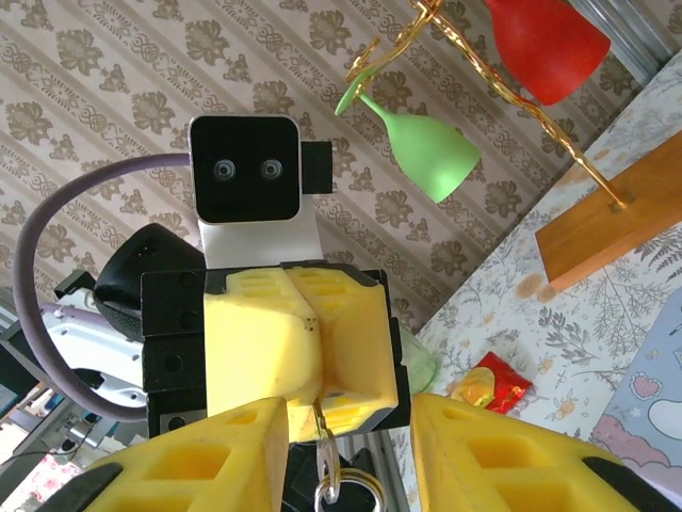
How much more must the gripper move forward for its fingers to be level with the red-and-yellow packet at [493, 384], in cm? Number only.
26.8
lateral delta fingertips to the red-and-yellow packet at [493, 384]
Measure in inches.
6.3 to the right
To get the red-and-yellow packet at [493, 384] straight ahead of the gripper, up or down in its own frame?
down
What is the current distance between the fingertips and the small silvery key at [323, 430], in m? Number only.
0.007
